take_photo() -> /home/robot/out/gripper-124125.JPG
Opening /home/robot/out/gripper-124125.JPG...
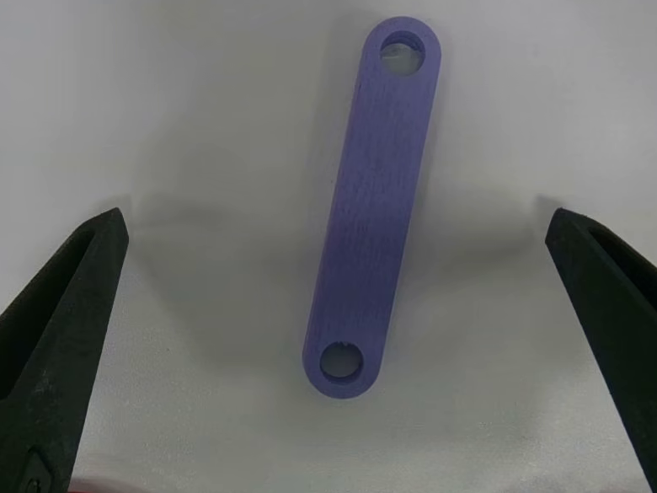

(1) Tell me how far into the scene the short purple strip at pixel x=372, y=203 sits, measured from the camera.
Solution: It's about 12.3 cm away.
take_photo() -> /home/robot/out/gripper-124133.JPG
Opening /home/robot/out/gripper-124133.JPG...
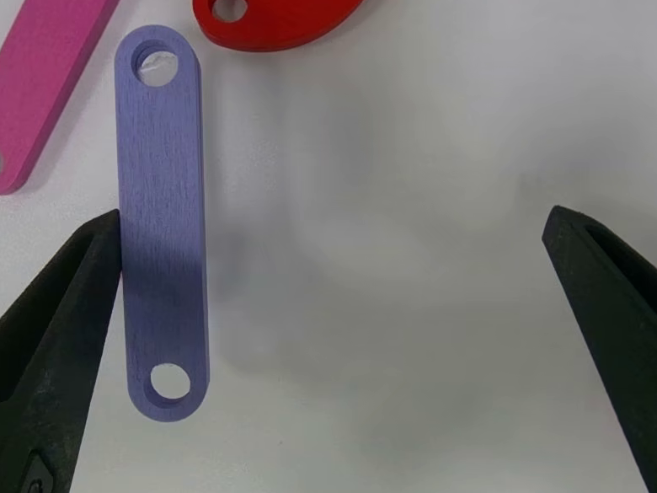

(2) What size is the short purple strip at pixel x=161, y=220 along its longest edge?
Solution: Roughly 8.6 cm.
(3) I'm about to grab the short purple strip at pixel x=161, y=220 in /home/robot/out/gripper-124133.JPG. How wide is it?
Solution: About 1.9 cm across.
